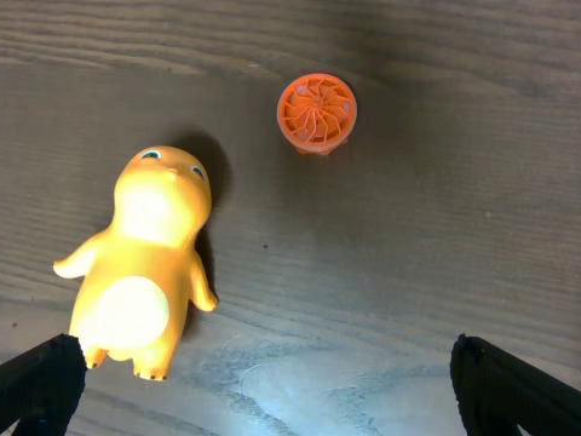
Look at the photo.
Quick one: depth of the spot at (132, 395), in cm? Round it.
Close to 27 centimeters.
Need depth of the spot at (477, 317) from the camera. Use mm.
The spot at (477, 317) sits about 259 millimeters away.
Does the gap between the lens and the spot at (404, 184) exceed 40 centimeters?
no
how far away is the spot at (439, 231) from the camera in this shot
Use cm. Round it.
It's 27 centimeters away.
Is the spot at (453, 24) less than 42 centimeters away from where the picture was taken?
yes
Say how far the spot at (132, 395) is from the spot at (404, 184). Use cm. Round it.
Around 24 centimeters, point to point.
